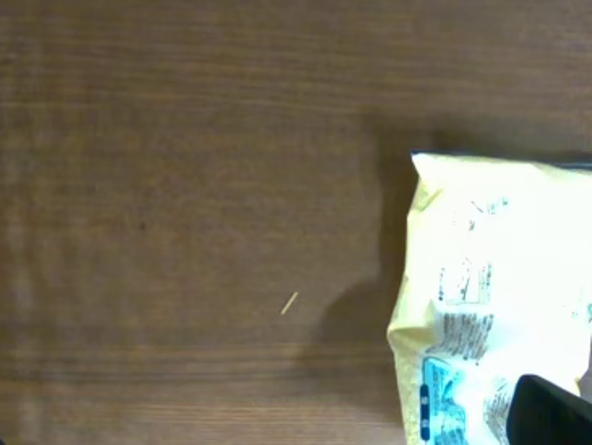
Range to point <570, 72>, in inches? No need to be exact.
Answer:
13 in
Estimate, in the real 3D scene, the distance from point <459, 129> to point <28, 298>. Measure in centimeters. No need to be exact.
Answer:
28 cm
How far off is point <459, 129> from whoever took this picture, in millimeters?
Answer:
331 mm
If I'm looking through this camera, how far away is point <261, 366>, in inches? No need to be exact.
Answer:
12 in
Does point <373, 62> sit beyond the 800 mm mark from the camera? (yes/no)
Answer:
No
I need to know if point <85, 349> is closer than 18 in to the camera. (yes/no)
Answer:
Yes
